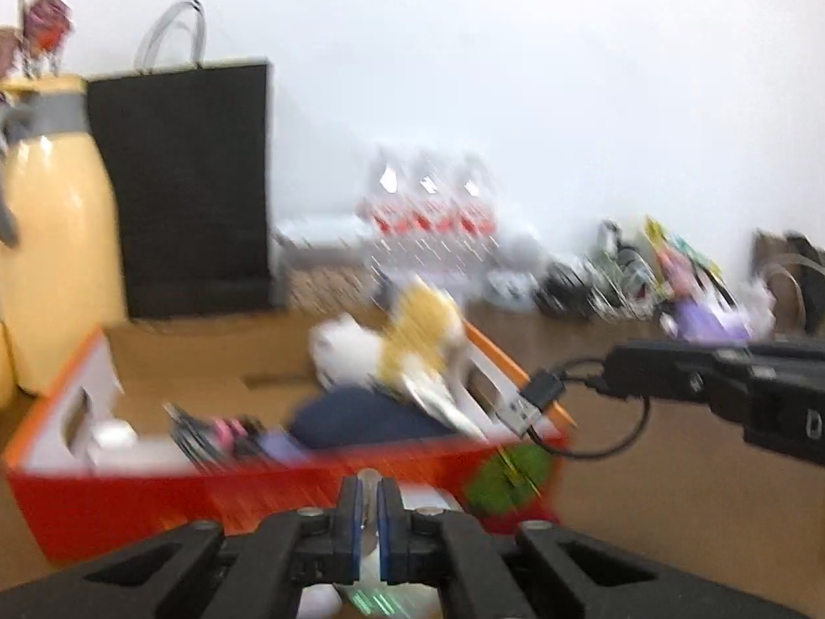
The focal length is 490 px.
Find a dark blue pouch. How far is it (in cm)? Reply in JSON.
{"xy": [361, 420], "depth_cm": 33.2}
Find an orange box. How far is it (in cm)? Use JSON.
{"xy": [256, 495], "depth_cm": 24.2}
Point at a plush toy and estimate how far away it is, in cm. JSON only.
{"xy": [394, 344], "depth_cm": 41.4}
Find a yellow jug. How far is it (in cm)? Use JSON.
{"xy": [51, 238], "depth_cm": 37.3}
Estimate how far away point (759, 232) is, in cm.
86.8
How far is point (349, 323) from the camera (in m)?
0.448
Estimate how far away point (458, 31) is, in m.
0.596
